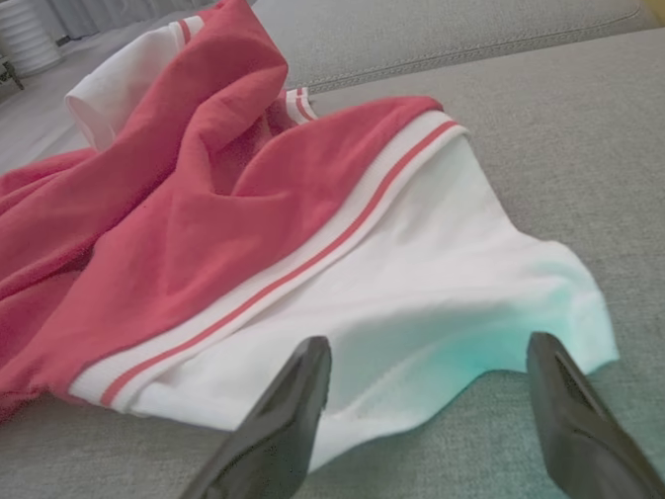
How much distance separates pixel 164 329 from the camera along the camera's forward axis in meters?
0.166

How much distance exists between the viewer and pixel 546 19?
49.2cm

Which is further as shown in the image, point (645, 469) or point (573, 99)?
point (573, 99)

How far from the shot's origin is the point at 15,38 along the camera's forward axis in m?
2.987

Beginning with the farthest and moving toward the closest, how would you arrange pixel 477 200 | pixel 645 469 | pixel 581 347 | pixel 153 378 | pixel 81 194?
pixel 81 194
pixel 477 200
pixel 153 378
pixel 581 347
pixel 645 469

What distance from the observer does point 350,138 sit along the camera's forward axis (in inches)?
7.67

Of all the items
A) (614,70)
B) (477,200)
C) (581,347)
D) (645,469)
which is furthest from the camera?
(614,70)

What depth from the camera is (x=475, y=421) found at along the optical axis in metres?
0.120

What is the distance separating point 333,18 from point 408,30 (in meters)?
0.115

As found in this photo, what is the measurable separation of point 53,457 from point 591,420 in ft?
0.506

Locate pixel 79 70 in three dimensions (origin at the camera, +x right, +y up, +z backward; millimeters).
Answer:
(-1267, 898, -2850)

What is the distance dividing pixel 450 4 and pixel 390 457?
0.550 m

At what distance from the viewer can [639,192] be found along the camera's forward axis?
0.551 ft

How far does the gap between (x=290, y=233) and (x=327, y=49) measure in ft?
1.383

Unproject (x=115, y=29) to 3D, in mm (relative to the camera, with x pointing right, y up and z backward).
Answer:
(-1414, 1446, -3704)

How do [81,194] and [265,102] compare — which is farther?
[265,102]

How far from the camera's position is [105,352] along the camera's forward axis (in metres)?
0.156

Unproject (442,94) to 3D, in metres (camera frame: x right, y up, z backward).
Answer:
(0.065, 0.091, -0.293)

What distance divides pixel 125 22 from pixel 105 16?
13.3 centimetres

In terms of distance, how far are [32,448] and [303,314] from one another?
9.4 centimetres

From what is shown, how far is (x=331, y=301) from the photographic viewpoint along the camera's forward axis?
16.3cm

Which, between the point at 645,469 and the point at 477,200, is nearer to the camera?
the point at 645,469

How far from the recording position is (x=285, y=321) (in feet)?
0.480
